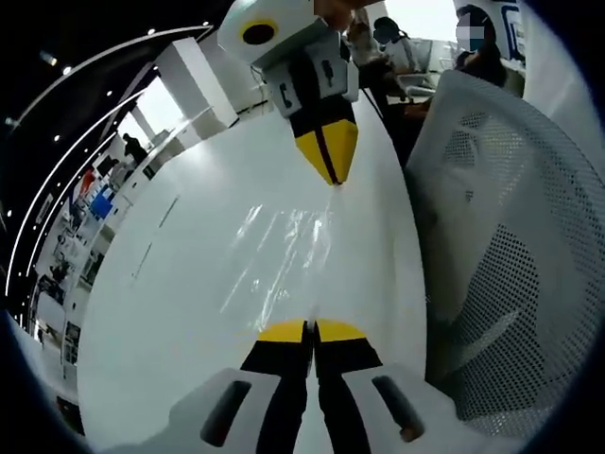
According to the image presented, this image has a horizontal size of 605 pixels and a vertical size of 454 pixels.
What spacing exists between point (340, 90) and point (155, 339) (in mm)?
428

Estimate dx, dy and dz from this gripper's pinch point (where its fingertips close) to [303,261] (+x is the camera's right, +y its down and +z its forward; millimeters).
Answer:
(-2, -12, 112)

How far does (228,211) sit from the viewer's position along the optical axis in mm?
356

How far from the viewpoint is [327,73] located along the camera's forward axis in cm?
12.2

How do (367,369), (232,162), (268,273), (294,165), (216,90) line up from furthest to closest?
(216,90) → (232,162) → (294,165) → (268,273) → (367,369)

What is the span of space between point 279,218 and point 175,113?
4640mm

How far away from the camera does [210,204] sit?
39.8 cm

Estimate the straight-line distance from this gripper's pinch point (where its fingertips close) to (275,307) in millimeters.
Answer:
101

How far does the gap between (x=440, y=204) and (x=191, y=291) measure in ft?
1.202

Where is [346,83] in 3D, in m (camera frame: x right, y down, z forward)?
(0.029, -0.111, 0.121)

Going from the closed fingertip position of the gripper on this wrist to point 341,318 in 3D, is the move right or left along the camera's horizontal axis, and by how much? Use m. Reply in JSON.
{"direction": "right", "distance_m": 0.036}

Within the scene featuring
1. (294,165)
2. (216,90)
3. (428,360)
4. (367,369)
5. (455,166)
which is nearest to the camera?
(367,369)

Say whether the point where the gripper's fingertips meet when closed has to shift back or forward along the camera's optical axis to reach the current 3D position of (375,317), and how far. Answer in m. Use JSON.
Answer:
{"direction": "forward", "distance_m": 0.047}

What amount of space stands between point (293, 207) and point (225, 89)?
14.210 feet

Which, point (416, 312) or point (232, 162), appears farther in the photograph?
point (232, 162)

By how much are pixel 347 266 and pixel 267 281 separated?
0.324ft

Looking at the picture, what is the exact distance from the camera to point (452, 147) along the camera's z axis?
0.162 meters

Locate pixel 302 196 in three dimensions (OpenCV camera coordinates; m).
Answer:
(-0.009, -0.051, 0.309)

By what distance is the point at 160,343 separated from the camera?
0.731 feet

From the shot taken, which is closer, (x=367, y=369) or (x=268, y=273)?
(x=367, y=369)

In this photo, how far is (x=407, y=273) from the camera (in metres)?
0.185

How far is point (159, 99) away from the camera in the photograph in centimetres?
272.3

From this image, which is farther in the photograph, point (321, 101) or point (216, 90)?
point (216, 90)

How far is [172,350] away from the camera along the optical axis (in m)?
0.210

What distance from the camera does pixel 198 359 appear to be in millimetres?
193

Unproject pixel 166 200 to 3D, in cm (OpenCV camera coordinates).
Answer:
(-47.4, -9.8, 54.6)

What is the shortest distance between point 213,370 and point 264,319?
10.2 cm
